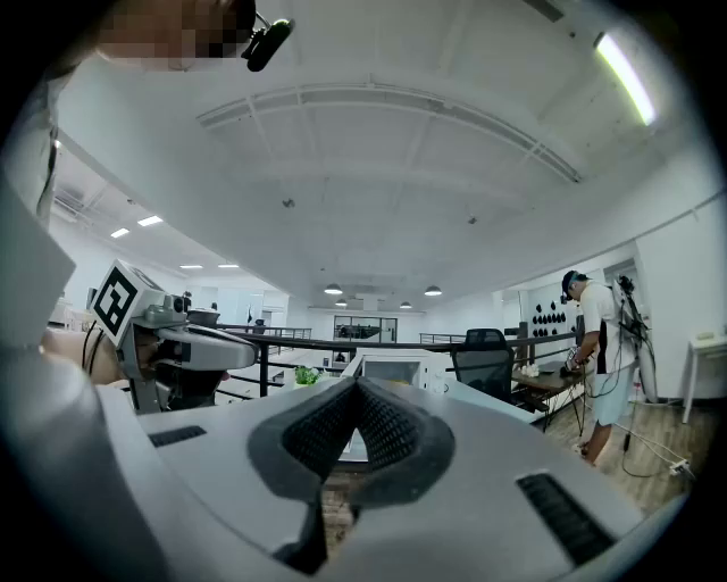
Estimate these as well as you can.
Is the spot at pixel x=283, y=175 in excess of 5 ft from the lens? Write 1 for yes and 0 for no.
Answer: 1
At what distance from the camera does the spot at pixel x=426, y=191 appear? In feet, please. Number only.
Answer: 8.9
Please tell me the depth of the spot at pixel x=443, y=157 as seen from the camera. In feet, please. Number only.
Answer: 6.6
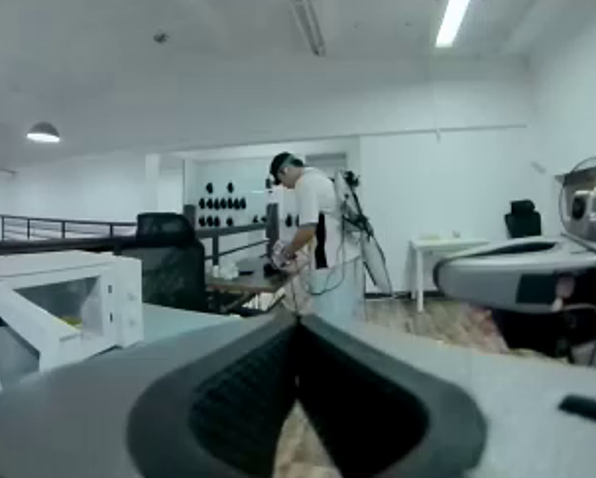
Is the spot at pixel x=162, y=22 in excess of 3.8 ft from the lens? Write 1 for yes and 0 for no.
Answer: 1
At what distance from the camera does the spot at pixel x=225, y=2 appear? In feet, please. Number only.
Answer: 8.5
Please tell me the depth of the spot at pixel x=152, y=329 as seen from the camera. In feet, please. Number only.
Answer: 3.2
